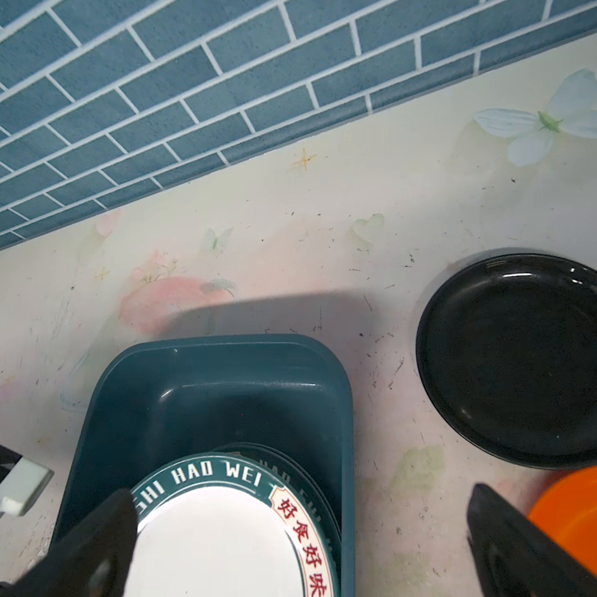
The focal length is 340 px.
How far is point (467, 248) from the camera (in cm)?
31.0
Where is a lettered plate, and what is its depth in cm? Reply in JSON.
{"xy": [230, 531], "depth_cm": 25.6}
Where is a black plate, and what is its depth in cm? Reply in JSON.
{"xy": [542, 363], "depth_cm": 25.5}
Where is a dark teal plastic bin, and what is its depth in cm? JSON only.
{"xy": [193, 394], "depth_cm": 35.7}
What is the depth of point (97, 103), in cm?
42.7
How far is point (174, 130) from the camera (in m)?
0.462
